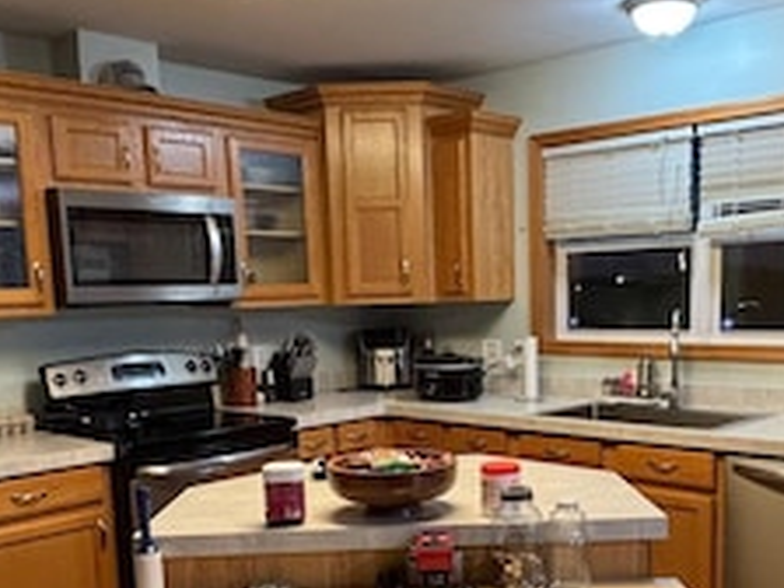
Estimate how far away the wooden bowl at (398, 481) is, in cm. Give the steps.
Opposite edges: (327, 475), (455, 475)
Actual size ≈ 27.2 cm
Apparent size = 455 - 327 = 128 px
Focal length ≈ 900 px
Distance from the camera = focal length × actual size / apparent size = 900 × 27.2 / 128 = 191.2 cm
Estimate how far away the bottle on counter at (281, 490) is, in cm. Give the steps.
Opposite edges: (284, 460), (284, 527)
Actual size ≈ 14.2 cm
Apparent size = 527 - 460 = 67 px
Distance from the camera = focal length × actual size / apparent size = 900 × 14.2 / 67 = 190.7 cm
